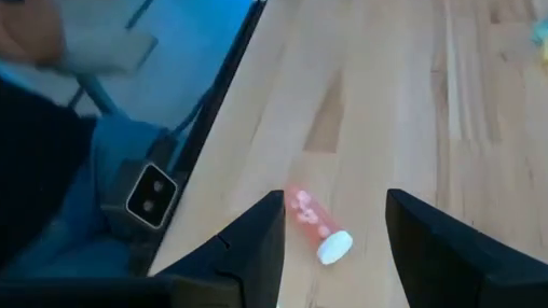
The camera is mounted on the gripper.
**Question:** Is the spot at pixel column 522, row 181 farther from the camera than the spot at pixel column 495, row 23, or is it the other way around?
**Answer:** the spot at pixel column 495, row 23

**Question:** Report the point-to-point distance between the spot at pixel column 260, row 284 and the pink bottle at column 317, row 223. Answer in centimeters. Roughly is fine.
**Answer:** Straight line: 20 centimeters.

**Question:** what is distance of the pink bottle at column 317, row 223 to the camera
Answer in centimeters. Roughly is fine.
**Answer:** It's roughly 27 centimeters from the lens.

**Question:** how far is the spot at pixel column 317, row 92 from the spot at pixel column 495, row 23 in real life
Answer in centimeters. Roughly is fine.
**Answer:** About 20 centimeters.

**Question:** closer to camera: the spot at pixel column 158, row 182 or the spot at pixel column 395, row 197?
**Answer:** That's the spot at pixel column 395, row 197.

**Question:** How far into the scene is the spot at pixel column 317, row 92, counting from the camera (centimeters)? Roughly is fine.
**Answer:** The camera is 35 centimeters from the spot at pixel column 317, row 92.

